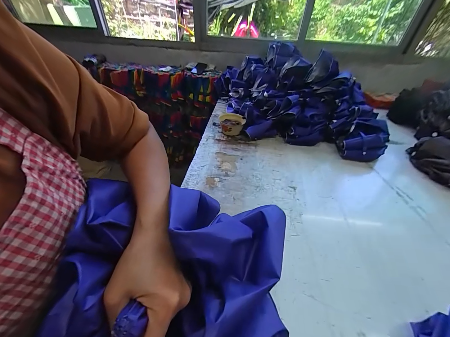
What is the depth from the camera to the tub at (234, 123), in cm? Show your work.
Edge pixels: (218, 120), (246, 120)
Physical span parallel to the image plane ≈ 14.2 cm
Apparent span = 246 − 218 = 28 px
Focal length ≈ 190 px
Depth = focal length × physical span ÷ apparent span = 190 × 14.2 ÷ 28 = 96.4 cm
